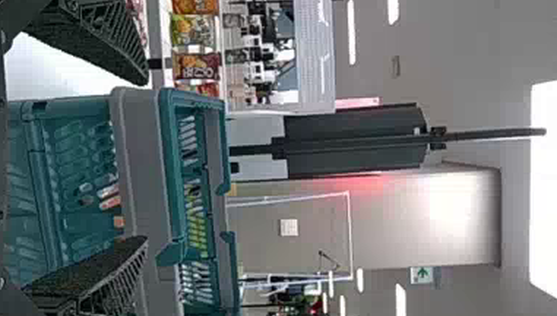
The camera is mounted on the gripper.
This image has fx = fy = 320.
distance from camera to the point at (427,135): 1.52 m
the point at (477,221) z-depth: 2.30 m
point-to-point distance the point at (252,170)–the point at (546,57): 1.96 m
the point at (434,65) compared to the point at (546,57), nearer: the point at (546,57)
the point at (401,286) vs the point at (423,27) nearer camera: the point at (423,27)
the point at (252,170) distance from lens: 2.34 m
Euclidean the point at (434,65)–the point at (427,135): 1.99 m
